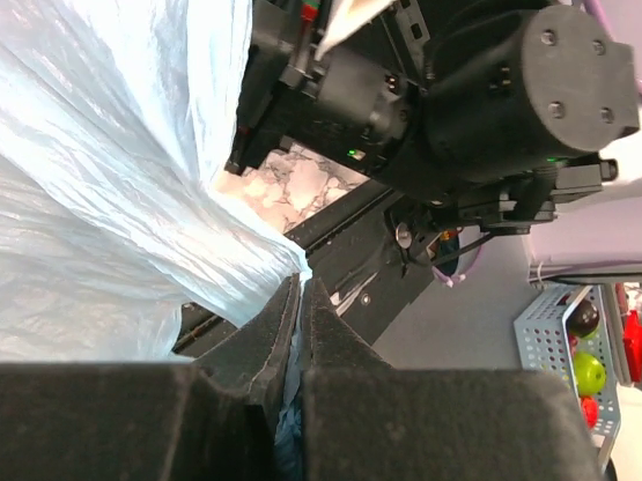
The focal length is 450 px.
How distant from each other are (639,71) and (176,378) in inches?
30.23

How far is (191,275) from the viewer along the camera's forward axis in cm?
15.6

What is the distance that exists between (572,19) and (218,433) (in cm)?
18.9

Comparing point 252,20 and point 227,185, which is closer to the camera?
point 252,20

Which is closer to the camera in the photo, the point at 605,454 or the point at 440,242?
the point at 440,242

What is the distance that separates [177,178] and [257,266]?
0.042 m

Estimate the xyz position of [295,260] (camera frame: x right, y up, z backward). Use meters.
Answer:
(-0.009, -0.007, -0.153)

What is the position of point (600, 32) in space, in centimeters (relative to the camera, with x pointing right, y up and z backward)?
(10.8, 8.0, -17.1)

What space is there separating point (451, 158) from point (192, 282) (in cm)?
12.6

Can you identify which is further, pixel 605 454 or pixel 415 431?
pixel 605 454

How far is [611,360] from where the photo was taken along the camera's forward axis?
0.854 metres

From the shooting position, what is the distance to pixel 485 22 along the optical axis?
20.2cm

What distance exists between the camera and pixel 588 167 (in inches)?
9.78

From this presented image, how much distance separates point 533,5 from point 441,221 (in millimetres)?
376

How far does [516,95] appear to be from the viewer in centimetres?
16.1

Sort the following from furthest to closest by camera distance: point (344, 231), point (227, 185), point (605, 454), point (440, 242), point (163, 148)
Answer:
point (605, 454) > point (440, 242) > point (344, 231) > point (227, 185) > point (163, 148)

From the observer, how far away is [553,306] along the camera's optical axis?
2.457 ft

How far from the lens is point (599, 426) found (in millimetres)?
855

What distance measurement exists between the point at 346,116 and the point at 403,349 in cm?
36.7

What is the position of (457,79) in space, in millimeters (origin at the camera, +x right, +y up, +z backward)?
(58, 69, -192)

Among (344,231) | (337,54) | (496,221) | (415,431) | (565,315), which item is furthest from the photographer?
(565,315)

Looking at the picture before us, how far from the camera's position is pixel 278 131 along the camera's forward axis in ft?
0.673

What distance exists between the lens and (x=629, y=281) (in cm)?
73.7
